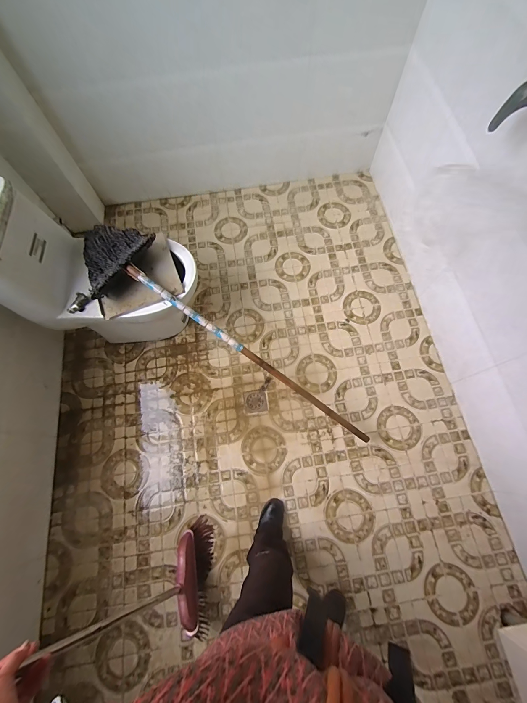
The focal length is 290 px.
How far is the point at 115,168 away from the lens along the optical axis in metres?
1.52

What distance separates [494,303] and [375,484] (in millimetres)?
797

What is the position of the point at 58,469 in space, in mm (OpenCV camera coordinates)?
(-878, 506, 1223)

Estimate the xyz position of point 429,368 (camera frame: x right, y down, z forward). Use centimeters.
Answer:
(75.6, 7.7, 130.1)

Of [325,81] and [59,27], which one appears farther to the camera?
[325,81]

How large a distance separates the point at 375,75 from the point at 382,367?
1.35 meters

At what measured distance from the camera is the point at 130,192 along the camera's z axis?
163.2 centimetres

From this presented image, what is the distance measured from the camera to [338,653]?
0.37 metres

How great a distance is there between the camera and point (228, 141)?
1549 mm

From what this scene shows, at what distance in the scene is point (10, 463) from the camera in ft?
3.53

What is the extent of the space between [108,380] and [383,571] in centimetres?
138.2

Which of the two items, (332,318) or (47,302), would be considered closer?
(47,302)

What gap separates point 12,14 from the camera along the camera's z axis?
38.23 inches

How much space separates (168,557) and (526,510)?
4.272 ft

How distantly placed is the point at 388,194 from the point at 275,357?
3.466ft

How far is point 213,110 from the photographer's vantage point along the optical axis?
1432 mm

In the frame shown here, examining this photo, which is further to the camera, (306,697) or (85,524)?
(85,524)

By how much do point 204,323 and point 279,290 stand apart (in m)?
0.57

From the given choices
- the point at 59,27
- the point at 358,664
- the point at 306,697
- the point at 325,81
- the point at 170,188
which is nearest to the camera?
the point at 306,697

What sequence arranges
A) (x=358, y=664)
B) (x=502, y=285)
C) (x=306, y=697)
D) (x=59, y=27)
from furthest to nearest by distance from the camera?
1. (x=59, y=27)
2. (x=502, y=285)
3. (x=358, y=664)
4. (x=306, y=697)

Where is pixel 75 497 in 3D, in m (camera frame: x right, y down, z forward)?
(-0.789, 0.614, 1.202)

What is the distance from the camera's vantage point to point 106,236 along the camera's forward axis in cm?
105.4

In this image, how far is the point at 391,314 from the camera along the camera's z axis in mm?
1399
